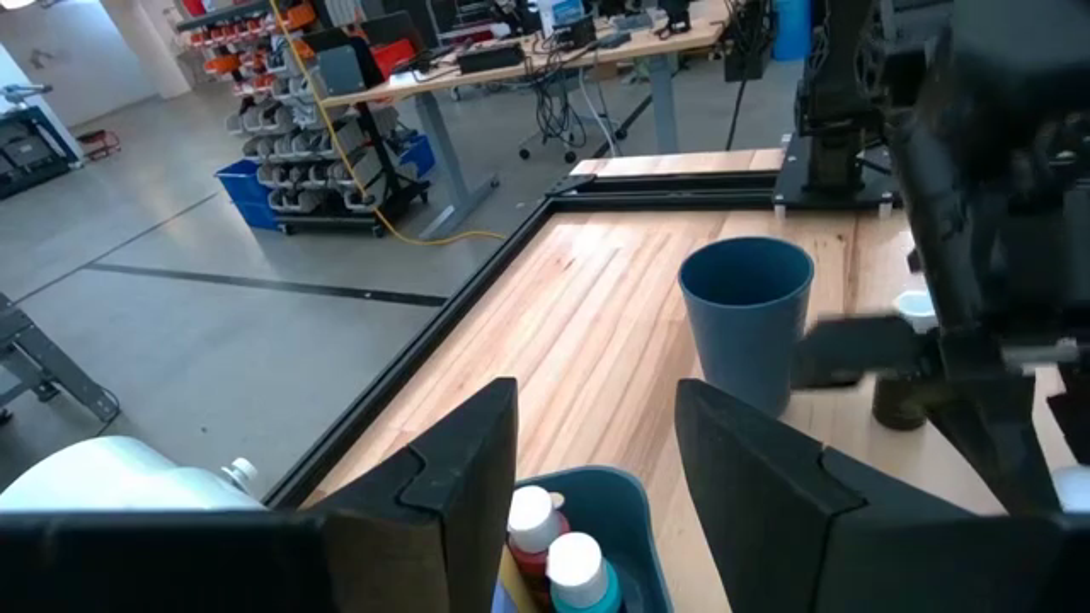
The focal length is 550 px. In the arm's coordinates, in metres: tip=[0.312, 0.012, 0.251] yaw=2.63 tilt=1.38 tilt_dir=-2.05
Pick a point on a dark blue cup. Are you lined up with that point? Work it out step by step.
Dark blue cup: pixel (745, 315)
Spot straight below the gripper: below the image
Offset right in the image ≈ 0.089 m
Offset up in the image ≈ 0.211 m
Image right, in the arm's axes = (cos(yaw), sin(yaw)) = (cos(2.63), sin(2.63)) = (-0.872, 0.490)
Image up, in the arm's axes = (-sin(yaw), cos(yaw)) = (-0.490, -0.872)
Move = offset right * image right + offset up * image up = 0.089 * (-0.872, 0.490) + 0.211 * (-0.490, -0.872) = (-0.181, -0.140) m
Target = tip + move = (0.312, 0.012) + (-0.181, -0.140) = (0.131, -0.128) m
Distance to move = sqrt((-0.181)^2 + (-0.140)^2) = 0.229 m
Lined up (within 0.02 m)? 0.229 >= 0.02, so no
